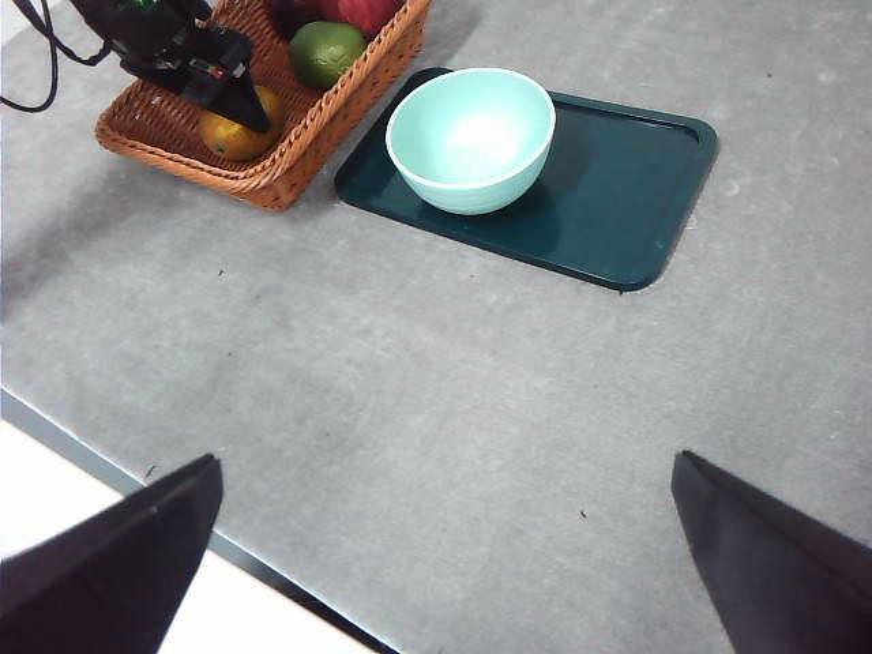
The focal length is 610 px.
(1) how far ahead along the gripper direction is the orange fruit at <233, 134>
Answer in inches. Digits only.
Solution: 16.1
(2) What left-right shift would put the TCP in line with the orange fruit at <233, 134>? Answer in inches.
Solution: left 6.7
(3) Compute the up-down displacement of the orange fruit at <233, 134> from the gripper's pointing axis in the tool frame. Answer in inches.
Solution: up 1.4
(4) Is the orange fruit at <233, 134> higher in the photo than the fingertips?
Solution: yes
